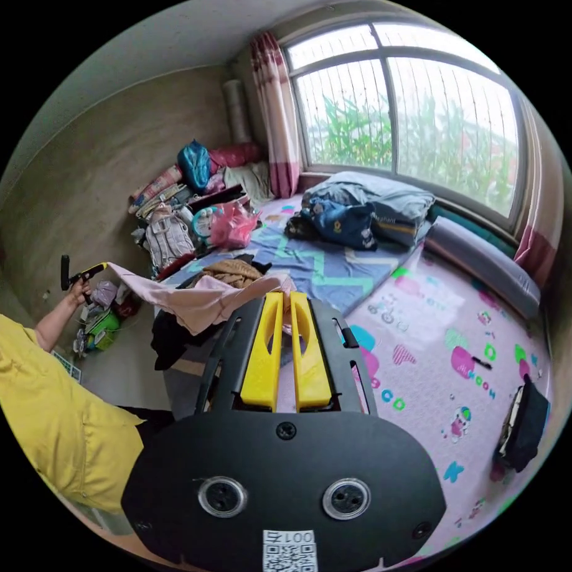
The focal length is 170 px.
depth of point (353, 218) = 3.7 feet
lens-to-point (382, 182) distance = 4.2 feet
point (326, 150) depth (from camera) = 6.9 feet
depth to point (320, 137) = 6.6 feet
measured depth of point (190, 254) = 4.8 feet
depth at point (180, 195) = 6.5 feet
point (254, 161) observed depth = 8.0 feet
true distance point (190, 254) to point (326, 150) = 7.7 feet
